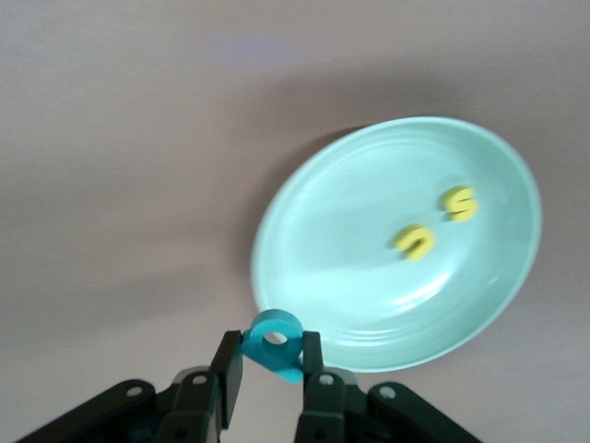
Where along the depth axis is the spot at (x=128, y=244), counting from the camera? Roughly is fine. around 24 centimeters
How much distance separates the camera from the spot at (x=60, y=185)? Roughly is fine. around 22 centimeters
which is nearer, the spot at (x=565, y=383) or the spot at (x=471, y=179) the spot at (x=471, y=179)
For the spot at (x=218, y=387) and the spot at (x=71, y=52), whose distance to the camera is larger? the spot at (x=71, y=52)
